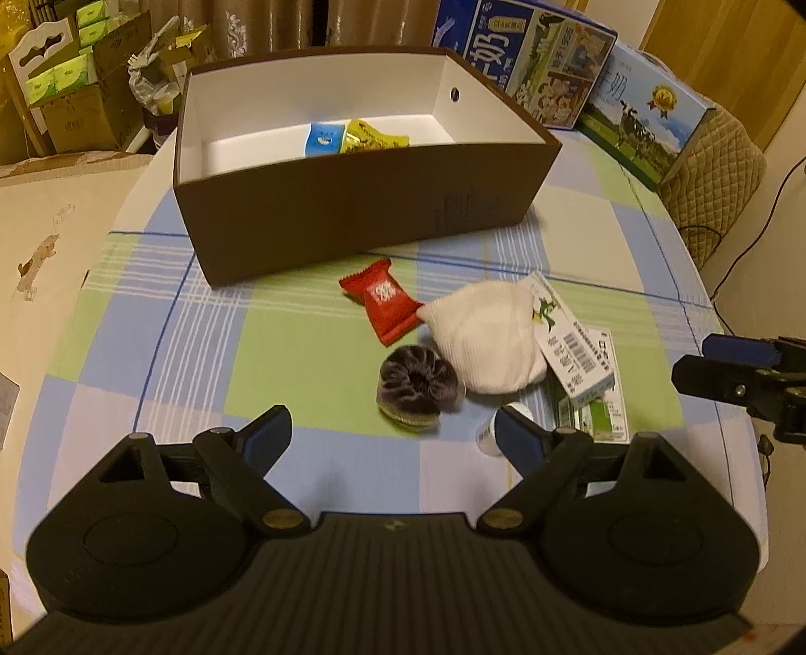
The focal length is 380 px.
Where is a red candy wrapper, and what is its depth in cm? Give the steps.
Position in the image: (382, 299)
Opposite edges: (362, 270), (408, 332)
Span in pixels = √((408 − 362)² + (332 − 270)²) = 77 px
Real span ≈ 6.5 cm
Distance from the camera = focal length × real span / span in pixels = 380 × 6.5 / 77 = 32.1 cm
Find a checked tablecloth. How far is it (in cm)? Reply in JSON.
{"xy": [201, 352], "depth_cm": 27.7}
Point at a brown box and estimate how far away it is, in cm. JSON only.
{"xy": [352, 212], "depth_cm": 29.9}
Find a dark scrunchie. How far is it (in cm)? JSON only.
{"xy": [415, 385], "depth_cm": 26.4}
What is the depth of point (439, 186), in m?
0.310
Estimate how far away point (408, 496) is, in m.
0.244
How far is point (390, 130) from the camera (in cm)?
47.3
